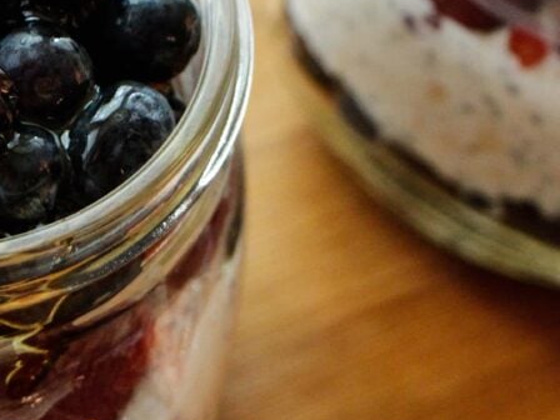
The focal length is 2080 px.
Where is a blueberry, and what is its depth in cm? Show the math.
Position in the image: (118, 136)
Edges: (79, 188), (155, 90)
Size in the image = sqrt((155 - 79)^2 + (188 - 90)^2) = 124 px
Physical size ≈ 1.6 cm
Depth = focal length * physical size / size in the image = 2080 * 1.6 / 124 = 26.8 cm
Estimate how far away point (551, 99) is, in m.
0.345
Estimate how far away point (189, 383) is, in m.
0.301
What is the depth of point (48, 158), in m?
0.271
